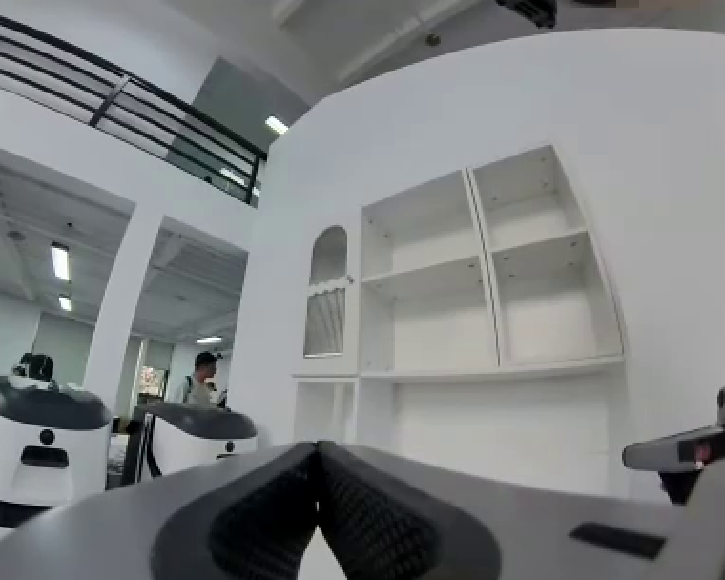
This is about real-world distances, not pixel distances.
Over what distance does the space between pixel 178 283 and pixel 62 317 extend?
3.54m

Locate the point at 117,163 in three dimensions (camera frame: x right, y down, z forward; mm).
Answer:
(-1632, -913, 1451)

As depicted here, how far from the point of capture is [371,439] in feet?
2.79

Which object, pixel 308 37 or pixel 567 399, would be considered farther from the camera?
pixel 308 37

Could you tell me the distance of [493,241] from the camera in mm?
1034

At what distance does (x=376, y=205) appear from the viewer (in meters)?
1.07

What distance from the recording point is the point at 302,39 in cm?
346.4

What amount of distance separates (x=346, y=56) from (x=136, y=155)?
147.52 inches

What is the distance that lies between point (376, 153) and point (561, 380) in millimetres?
1438

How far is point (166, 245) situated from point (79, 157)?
1141 mm

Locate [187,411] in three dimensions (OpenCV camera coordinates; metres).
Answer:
(-0.795, 0.569, 1.110)

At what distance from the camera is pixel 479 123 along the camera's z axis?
123.7 centimetres

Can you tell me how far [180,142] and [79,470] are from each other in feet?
8.69

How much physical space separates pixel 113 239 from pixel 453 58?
3269 mm

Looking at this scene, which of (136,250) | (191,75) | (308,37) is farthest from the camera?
(308,37)

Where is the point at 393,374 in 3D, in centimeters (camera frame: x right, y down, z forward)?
(9.4, 24.1, 80.9)

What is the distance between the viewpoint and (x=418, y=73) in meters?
1.62

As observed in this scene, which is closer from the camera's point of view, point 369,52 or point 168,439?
point 168,439

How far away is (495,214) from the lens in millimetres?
1056

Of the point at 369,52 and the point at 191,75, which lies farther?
the point at 369,52

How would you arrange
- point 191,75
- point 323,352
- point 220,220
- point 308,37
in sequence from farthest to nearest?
point 308,37, point 191,75, point 220,220, point 323,352

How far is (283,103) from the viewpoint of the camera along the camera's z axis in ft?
11.30

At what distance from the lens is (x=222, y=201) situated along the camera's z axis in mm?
2086
